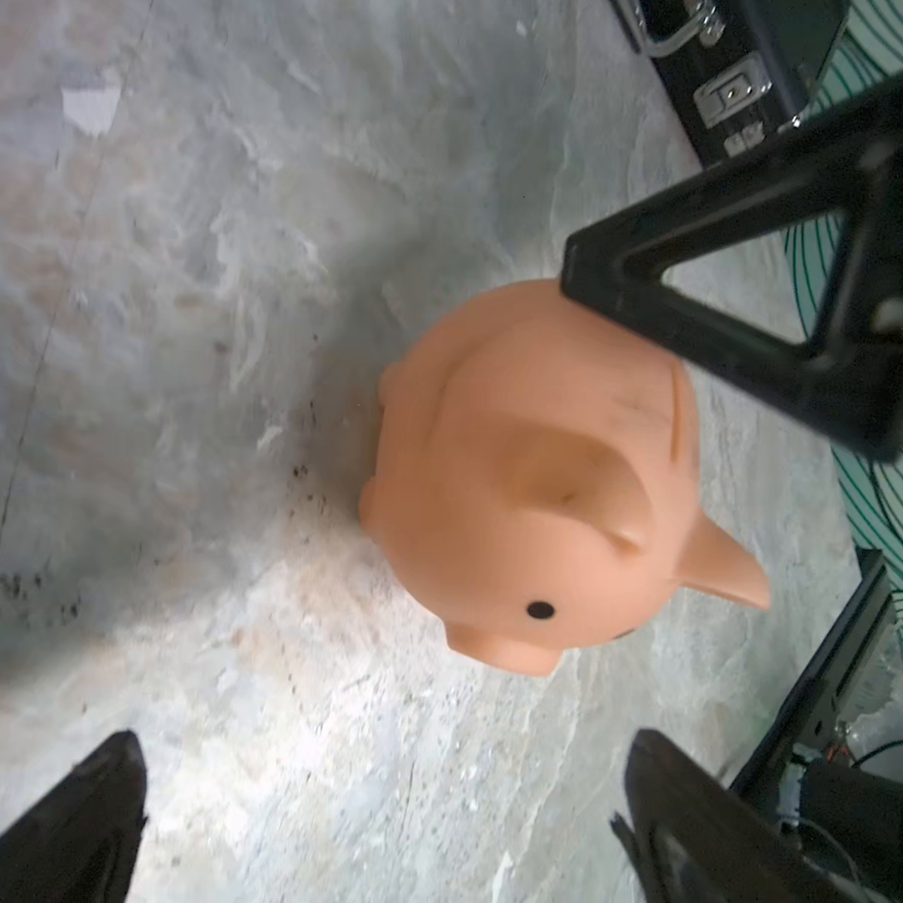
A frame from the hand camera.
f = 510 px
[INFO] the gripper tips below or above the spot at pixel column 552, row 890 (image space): above
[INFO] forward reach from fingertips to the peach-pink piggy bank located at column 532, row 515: 4.6 cm
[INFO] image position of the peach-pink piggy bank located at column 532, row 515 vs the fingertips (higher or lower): higher
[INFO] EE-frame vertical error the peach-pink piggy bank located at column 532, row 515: up by 1.9 cm
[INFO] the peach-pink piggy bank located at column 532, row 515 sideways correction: right by 3.8 cm
